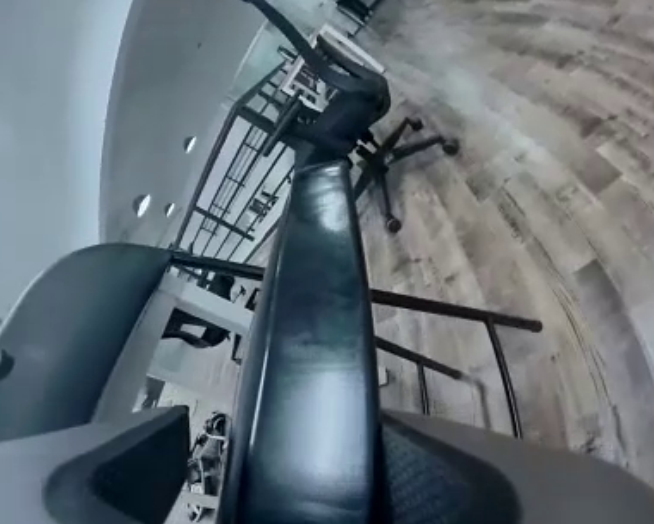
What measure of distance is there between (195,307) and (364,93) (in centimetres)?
94.2

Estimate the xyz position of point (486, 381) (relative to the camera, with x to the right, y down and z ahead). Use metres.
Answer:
(0.409, 0.285, 0.593)

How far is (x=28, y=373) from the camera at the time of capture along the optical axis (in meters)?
0.217

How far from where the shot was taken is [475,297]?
733 mm

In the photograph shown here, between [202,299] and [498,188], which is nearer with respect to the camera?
[202,299]

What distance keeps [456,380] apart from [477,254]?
0.377 meters

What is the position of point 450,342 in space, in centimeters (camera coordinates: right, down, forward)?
(36.2, 22.3, 73.0)

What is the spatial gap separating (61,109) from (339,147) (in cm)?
322.5

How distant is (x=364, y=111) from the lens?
95.8 cm

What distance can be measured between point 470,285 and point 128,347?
0.886 meters

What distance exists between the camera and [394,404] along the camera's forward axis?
756mm

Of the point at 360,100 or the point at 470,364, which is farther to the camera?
the point at 360,100

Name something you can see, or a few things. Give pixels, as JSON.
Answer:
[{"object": "backrest", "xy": [74, 331]}]

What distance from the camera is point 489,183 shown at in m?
0.865

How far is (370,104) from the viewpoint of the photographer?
95.7cm

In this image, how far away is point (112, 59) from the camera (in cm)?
156.5

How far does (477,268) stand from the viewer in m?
0.774
